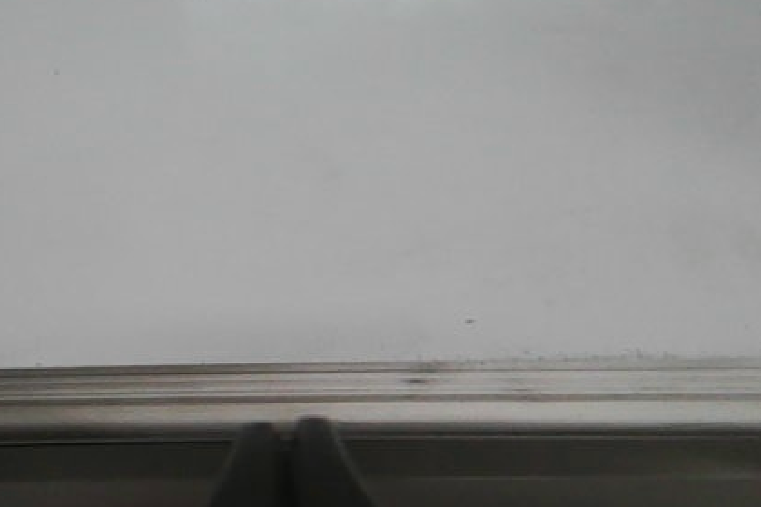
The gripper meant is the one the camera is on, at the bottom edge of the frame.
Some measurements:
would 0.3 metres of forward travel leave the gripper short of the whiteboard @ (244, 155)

No

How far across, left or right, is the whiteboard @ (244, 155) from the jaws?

About 1.1 centimetres to the left.

